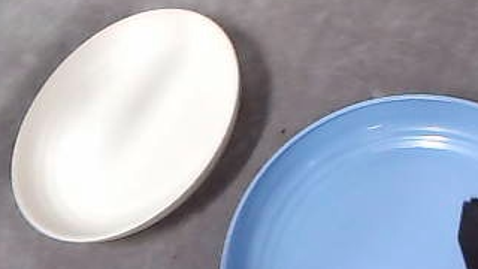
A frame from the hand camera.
* **left or right the white plate near (126, 129):** left
* **TCP to the white plate near (126, 129) along tool axis (centimetres):** 36.3
